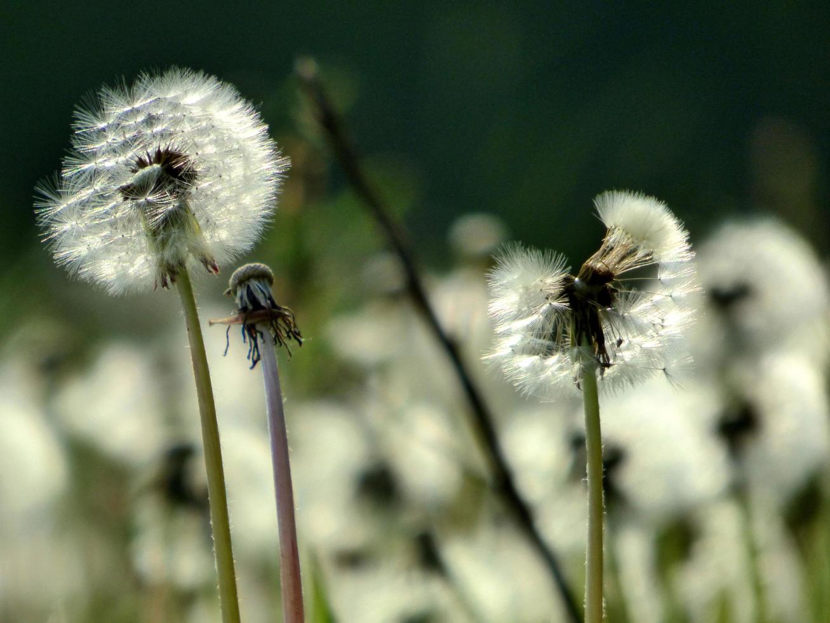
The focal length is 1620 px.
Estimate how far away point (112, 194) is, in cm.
30.0
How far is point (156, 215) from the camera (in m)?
0.289
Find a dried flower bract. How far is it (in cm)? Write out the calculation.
Position in the image: (259, 310)
Edges: (239, 267), (289, 355)
Apparent size = sqrt((289 - 239)^2 + (355 - 267)^2) = 101 px
Physical size: about 1.8 cm
Distance from the camera = focal length * physical size / apparent size = 1620 * 1.8 / 101 = 28.9 cm
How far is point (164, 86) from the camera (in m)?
0.310
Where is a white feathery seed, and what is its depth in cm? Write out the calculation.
Position in the image: (160, 183)
Edges: (53, 248), (260, 121)
Apparent size = sqrt((260 - 53)^2 + (248 - 121)^2) = 243 px
Physical size: about 4.5 cm
Distance from the camera = focal length * physical size / apparent size = 1620 * 4.5 / 243 = 30.0 cm
